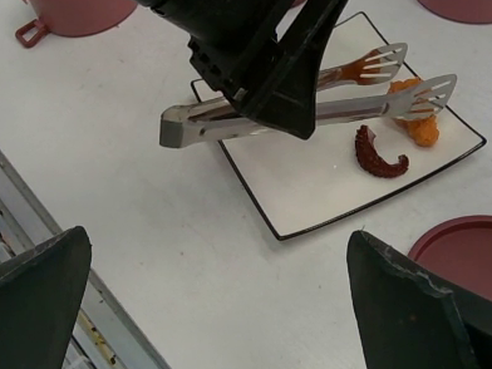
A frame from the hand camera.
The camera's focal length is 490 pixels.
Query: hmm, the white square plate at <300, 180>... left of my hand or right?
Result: right
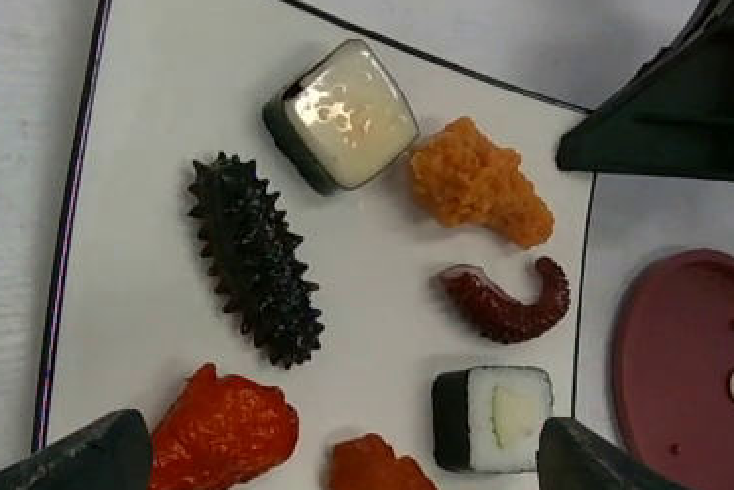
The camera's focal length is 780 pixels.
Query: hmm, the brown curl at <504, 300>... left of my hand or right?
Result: right
